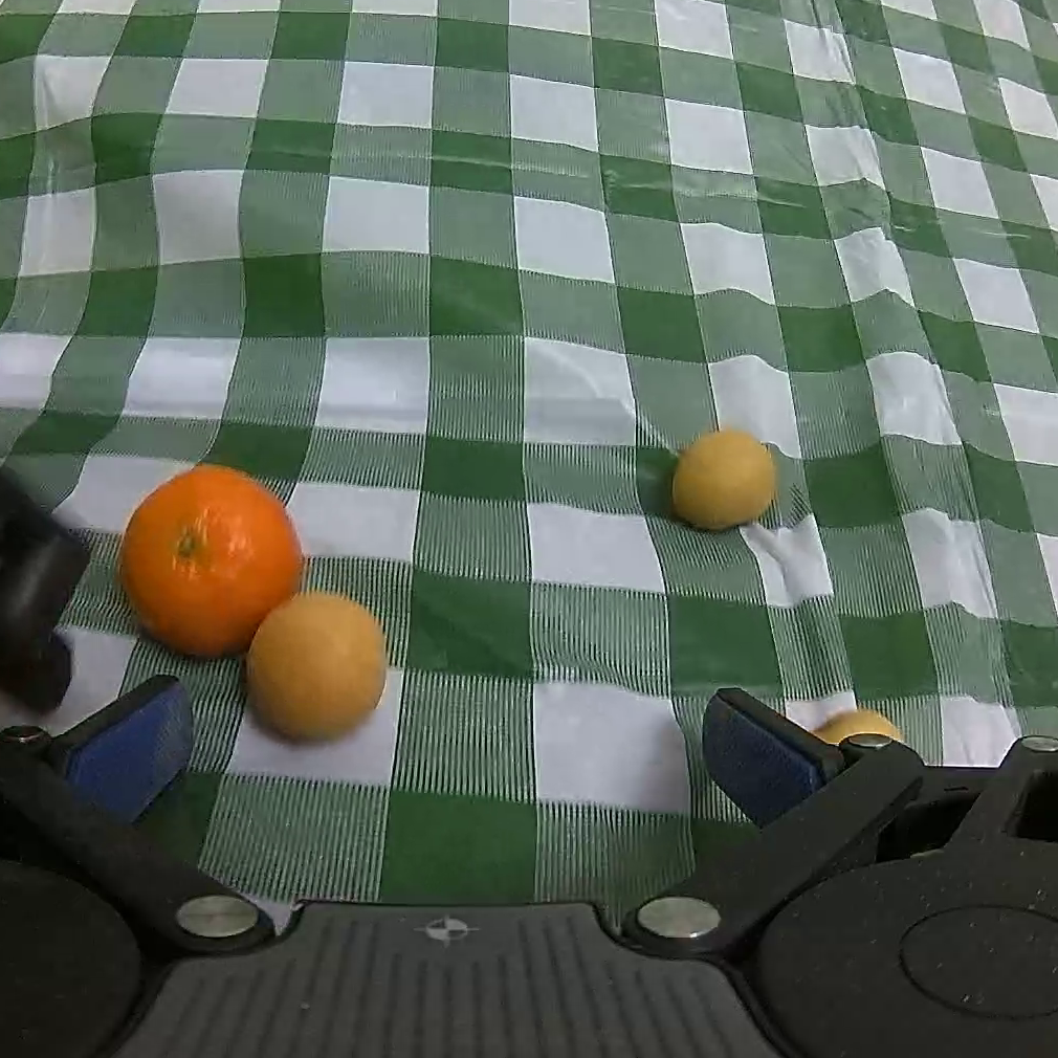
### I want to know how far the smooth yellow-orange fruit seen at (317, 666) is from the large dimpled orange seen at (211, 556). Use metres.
0.030 m

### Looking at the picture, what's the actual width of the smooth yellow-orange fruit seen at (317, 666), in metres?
0.028 m

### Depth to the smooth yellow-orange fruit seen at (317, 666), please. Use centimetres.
14.3 cm

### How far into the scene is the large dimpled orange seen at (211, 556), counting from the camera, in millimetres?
148 mm

